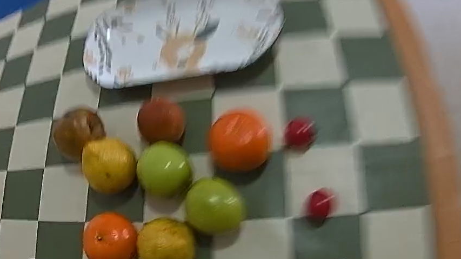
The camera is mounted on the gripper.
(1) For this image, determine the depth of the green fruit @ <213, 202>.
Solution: ~34 cm
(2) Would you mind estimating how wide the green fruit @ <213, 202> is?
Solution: ~6 cm
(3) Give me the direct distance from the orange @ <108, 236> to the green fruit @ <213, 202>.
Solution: ~13 cm
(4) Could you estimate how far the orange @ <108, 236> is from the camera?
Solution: ~36 cm
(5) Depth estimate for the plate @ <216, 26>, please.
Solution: ~44 cm
